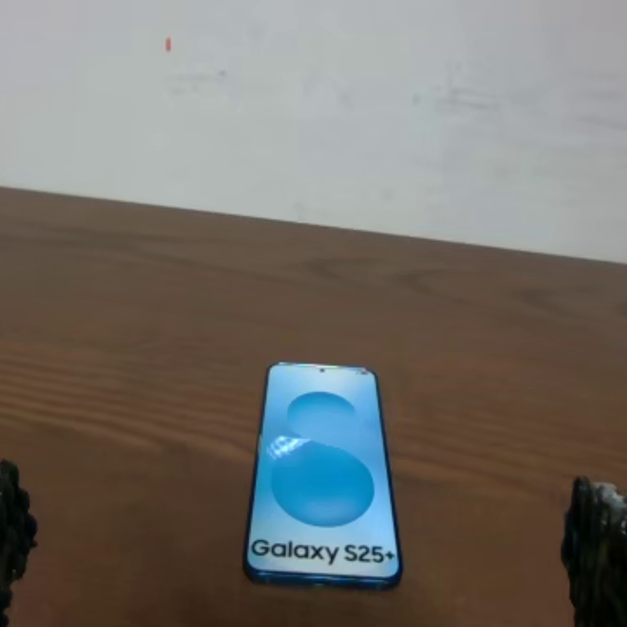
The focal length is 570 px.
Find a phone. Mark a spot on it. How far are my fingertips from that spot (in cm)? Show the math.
Where the fingertips would meet: pixel (296, 514), depth ≈ 9.5 cm
Phone: pixel (323, 528), depth ≈ 28.0 cm
Forward = object depth - fingertip depth = 28.0 - 9.5 = 18.5 cm
Right of the fingertips ≈ 1.1 cm
Down from the fingertips ≈ 7.3 cm
Distance = √(forward² + right² + down²) = √(18.5² + 1.1² + 7.3²) = 19.9 cm
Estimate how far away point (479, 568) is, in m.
0.278
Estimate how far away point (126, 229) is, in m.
0.582
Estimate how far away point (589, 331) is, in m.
0.481
